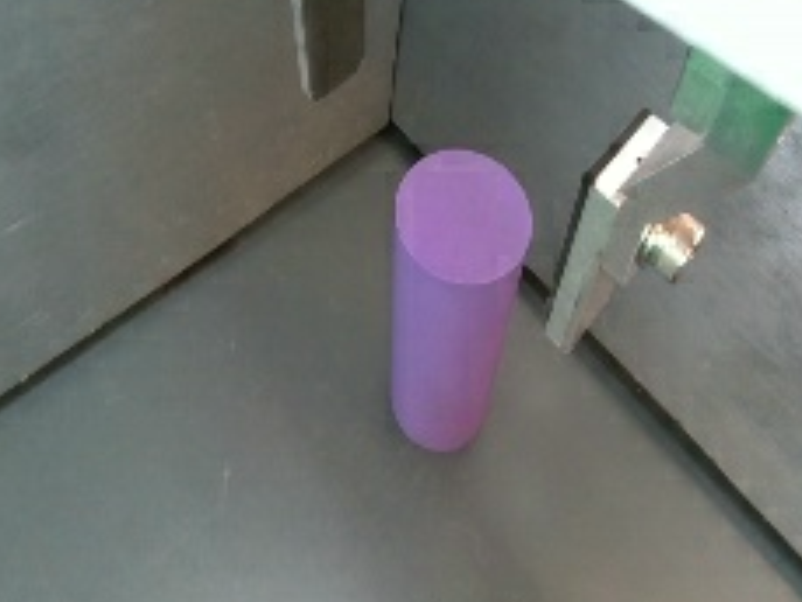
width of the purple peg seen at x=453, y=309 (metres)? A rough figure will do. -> About 0.04 m.
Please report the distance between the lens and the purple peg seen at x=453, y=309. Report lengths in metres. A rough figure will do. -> About 0.19 m.
